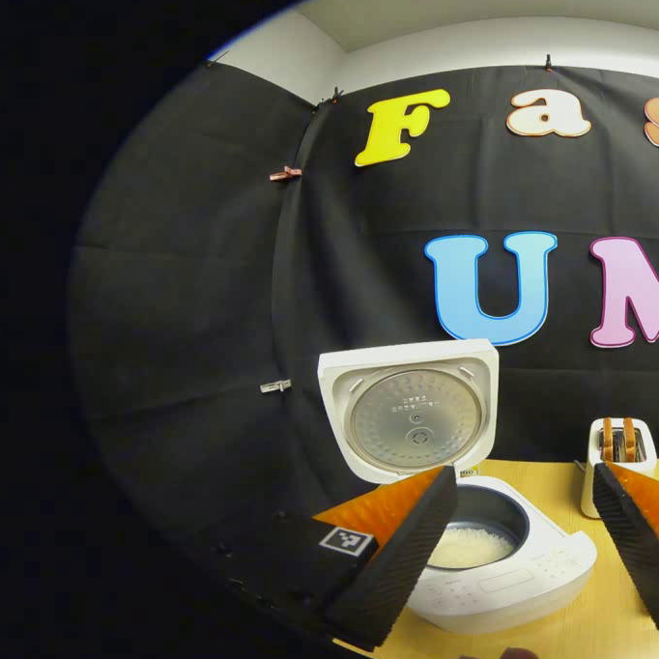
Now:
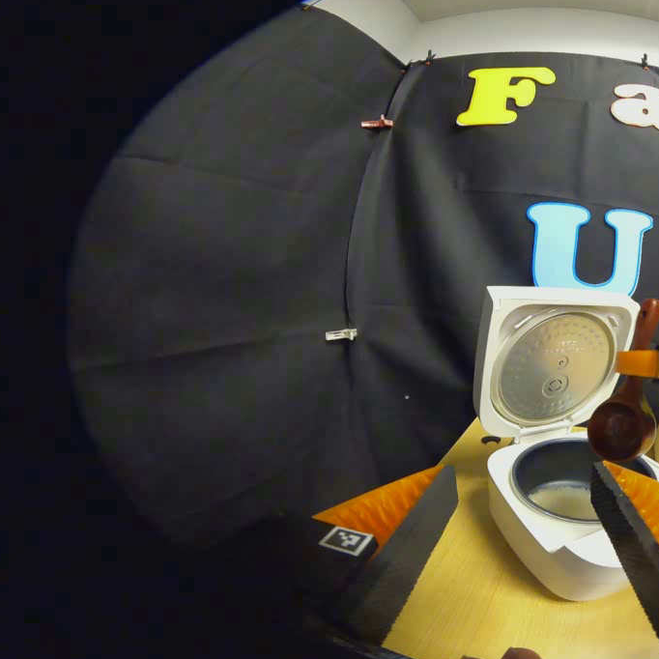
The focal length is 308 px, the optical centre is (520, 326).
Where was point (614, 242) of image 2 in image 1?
[516, 268]
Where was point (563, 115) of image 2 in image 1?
[457, 138]
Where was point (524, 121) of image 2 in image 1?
[417, 152]
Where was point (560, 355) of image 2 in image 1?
[412, 410]
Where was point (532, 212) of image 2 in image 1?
[430, 249]
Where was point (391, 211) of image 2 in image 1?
[306, 262]
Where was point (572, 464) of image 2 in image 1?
[472, 504]
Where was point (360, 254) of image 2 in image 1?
[284, 307]
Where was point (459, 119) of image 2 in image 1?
[357, 160]
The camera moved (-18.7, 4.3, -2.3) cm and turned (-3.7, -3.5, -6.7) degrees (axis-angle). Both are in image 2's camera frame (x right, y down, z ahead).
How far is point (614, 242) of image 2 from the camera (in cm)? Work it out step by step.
Same point in image 1: (516, 268)
Lens distortion: too large to triangulate
Estimated depth ≈ 74.7 cm
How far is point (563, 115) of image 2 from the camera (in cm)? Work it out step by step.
Same point in image 1: (457, 138)
Lens distortion: too large to triangulate
Estimated depth ≈ 69.2 cm
